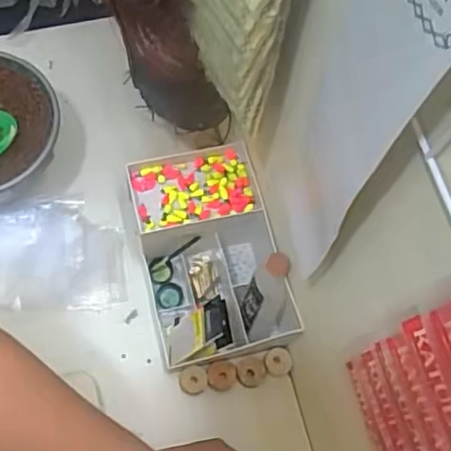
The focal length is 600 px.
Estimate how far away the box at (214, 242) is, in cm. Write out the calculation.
Edge pixels: (188, 151), (236, 355)
Physical span ≈ 24.6 cm
Span in the image = √((236 - 188)² + (355 - 151)²) = 210 px
Distance = focal length × physical span / span in the image = 600 × 24.6 / 210 = 70.3 cm
